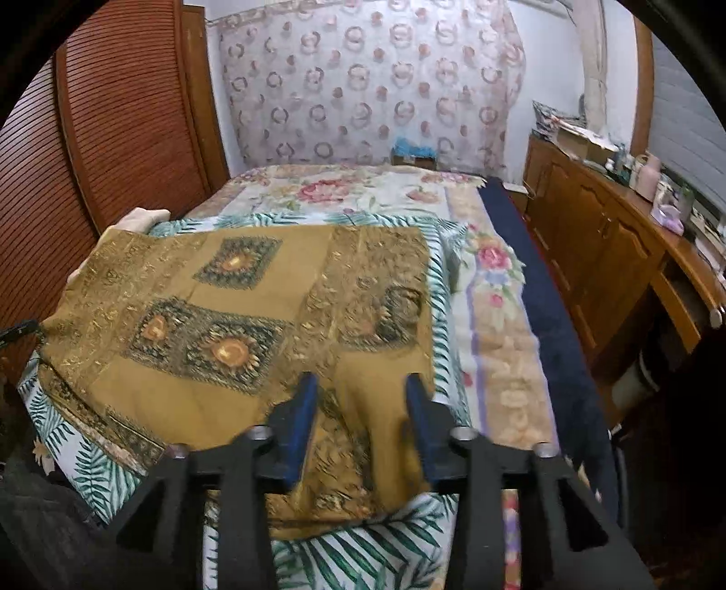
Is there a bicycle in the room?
No
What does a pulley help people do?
A pulley helps people lift heavy loads by changing the direction of the pulling force.
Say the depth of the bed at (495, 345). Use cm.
about 58.2 centimeters
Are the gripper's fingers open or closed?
Open
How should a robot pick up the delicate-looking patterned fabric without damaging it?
Pinch an edge gently and lift slowly
